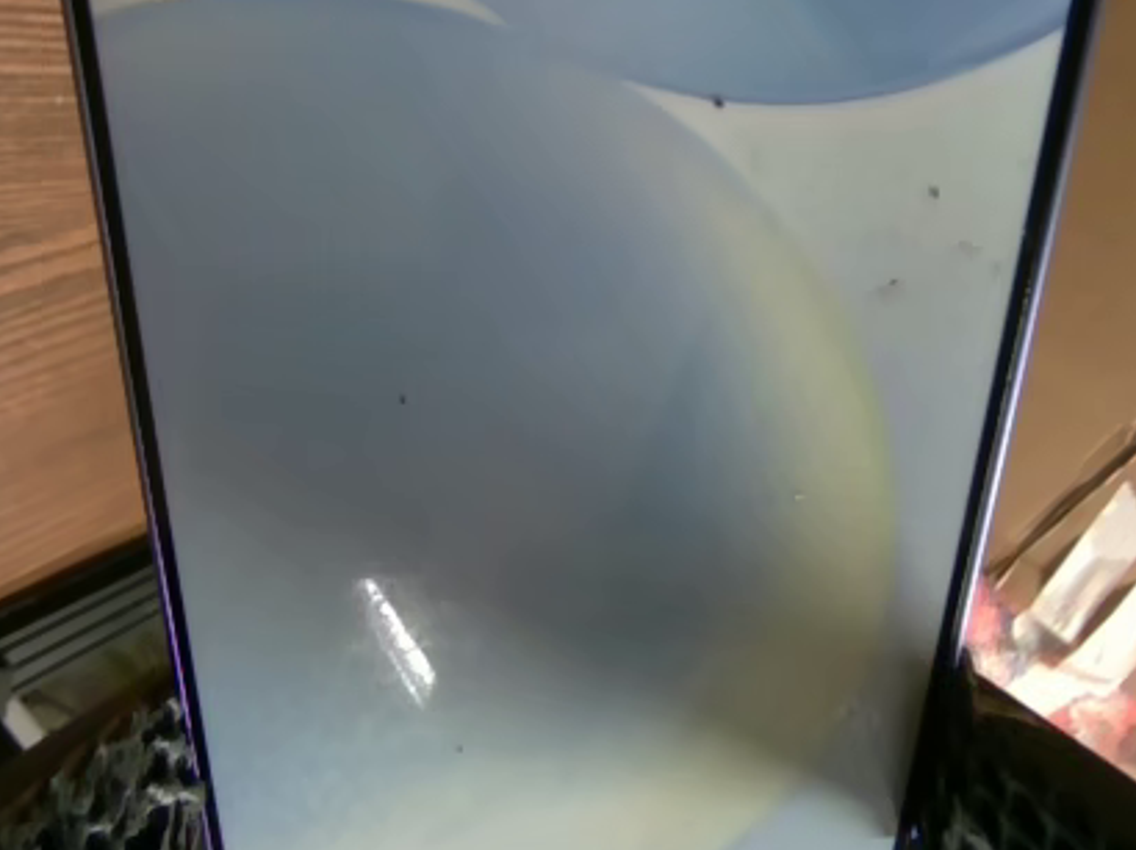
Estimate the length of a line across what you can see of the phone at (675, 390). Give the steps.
Actual span ≈ 7.6 cm
Edges: (131, 390), (1012, 390)
Apparent span = 1012 − 131 = 881 px
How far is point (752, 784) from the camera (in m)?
0.091
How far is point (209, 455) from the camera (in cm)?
7.8
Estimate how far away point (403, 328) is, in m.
0.075
